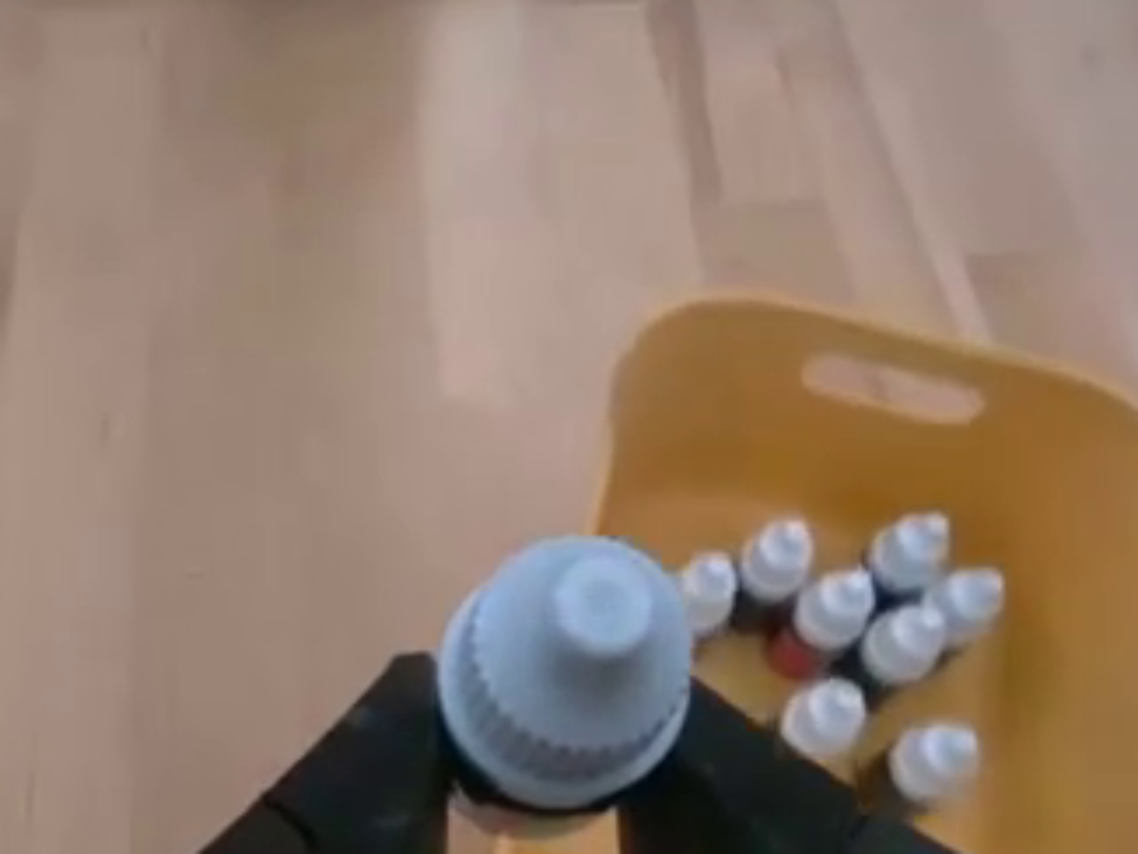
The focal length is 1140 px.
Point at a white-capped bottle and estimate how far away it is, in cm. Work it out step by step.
Position in the image: (912, 547)
Opposite edges: (869, 576), (950, 536)
Size in the image = √((950 - 869)² + (576 - 536)²) = 90 px
True size ≈ 2.3 cm
Depth = focal length × true size / size in the image = 1140 × 2.3 / 90 = 29.1 cm
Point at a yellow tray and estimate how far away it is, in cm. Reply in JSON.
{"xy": [803, 411], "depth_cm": 31.2}
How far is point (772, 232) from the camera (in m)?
0.400
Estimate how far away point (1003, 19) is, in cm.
45.4
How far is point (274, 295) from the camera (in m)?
0.382
